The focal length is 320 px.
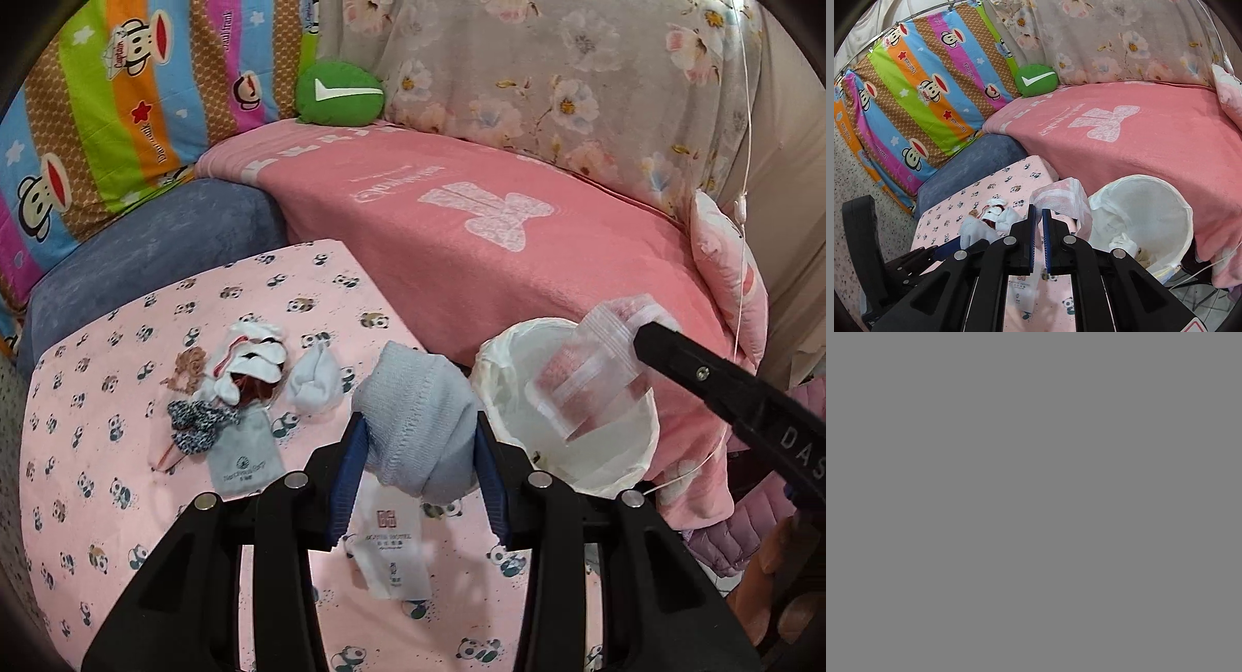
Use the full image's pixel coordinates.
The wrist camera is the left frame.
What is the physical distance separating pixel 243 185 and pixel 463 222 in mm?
603

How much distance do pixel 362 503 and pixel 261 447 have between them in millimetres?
105

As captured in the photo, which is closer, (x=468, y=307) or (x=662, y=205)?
(x=468, y=307)

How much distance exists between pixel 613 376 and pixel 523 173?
0.80 m

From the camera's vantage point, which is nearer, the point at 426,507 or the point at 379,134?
the point at 426,507

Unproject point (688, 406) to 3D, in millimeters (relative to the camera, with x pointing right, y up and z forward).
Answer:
(420, -104, 358)

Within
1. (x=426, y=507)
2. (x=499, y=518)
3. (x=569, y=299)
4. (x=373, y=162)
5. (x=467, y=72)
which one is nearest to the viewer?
(x=499, y=518)

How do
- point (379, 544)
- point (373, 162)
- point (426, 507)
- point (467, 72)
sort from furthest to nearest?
point (467, 72), point (373, 162), point (426, 507), point (379, 544)

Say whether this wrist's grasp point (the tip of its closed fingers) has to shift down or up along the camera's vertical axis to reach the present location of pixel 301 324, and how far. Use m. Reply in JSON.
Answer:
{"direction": "up", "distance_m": 0.053}

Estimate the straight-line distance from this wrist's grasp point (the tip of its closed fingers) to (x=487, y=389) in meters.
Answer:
0.20

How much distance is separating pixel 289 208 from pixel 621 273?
0.69 m

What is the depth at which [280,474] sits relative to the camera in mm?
238

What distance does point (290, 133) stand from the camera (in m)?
0.83

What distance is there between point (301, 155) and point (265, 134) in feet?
0.98

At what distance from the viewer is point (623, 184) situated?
744mm

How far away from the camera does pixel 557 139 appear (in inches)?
30.74

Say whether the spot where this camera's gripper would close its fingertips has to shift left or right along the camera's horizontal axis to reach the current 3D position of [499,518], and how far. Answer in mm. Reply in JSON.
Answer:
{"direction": "right", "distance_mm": 21}

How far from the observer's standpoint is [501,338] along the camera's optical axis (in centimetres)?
36.3

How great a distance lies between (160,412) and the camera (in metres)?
0.24

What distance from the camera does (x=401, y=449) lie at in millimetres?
102

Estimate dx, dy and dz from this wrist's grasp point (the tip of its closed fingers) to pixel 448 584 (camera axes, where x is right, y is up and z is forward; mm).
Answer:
(22, -161, 68)

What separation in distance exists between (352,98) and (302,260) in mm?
896

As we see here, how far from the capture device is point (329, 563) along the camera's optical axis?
199mm

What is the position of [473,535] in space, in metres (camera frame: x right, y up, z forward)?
(0.045, -0.165, 0.228)

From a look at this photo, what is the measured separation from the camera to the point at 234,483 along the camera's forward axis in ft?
0.74

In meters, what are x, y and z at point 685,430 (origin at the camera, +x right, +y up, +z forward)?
(0.437, -0.152, 0.373)

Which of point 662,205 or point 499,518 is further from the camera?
point 662,205
